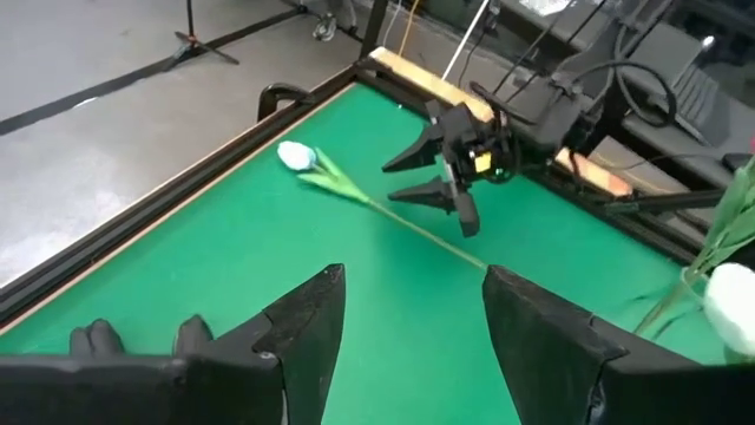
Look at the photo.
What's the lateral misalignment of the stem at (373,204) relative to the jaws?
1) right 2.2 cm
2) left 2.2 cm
2
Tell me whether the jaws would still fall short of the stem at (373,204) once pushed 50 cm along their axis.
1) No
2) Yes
1
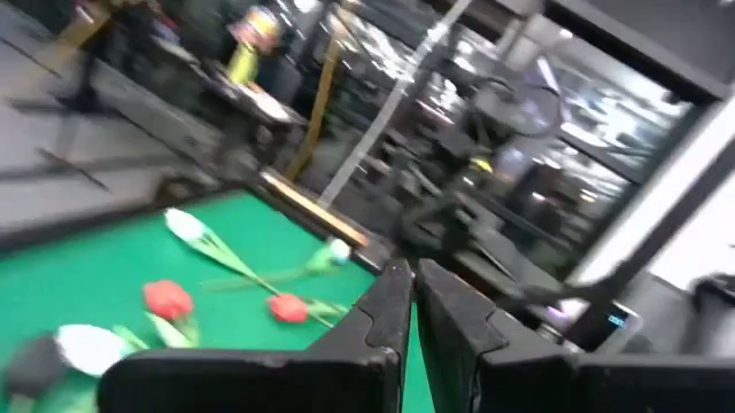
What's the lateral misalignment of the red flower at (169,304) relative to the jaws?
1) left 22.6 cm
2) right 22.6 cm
1
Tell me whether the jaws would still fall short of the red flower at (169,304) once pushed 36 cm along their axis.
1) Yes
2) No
2
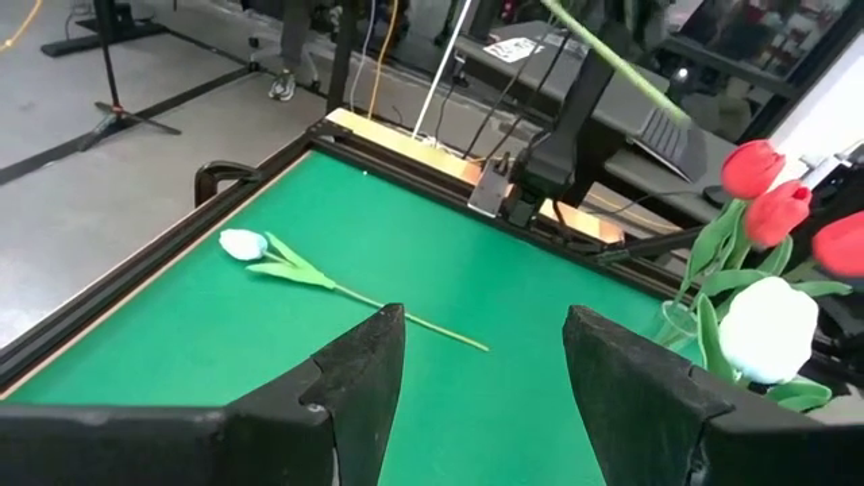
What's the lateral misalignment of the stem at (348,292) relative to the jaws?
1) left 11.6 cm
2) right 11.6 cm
1
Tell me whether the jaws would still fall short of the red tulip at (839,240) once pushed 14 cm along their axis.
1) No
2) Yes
2
